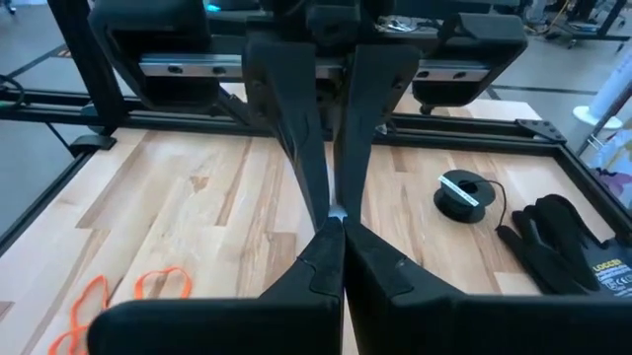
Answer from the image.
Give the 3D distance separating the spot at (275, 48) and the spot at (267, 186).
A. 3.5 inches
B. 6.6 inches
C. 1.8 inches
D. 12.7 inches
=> D. 12.7 inches
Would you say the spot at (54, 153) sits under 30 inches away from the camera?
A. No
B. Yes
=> B. Yes
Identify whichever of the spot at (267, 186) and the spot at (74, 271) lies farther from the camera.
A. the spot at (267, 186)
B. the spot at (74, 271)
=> A. the spot at (267, 186)
